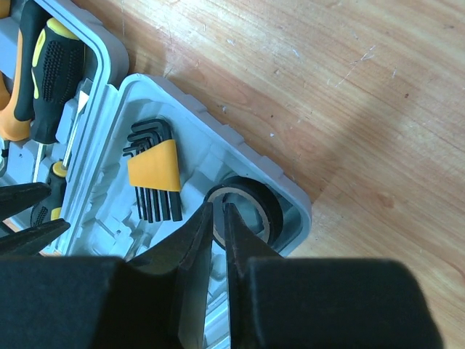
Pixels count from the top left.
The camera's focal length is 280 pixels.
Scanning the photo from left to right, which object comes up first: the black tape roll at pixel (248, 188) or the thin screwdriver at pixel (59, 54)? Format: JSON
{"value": "the thin screwdriver"}
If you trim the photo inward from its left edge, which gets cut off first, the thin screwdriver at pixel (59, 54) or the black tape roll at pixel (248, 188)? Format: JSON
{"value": "the thin screwdriver"}
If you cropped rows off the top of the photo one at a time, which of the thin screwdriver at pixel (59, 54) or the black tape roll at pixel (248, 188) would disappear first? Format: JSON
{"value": "the thin screwdriver"}
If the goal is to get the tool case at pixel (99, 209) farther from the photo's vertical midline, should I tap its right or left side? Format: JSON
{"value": "right"}
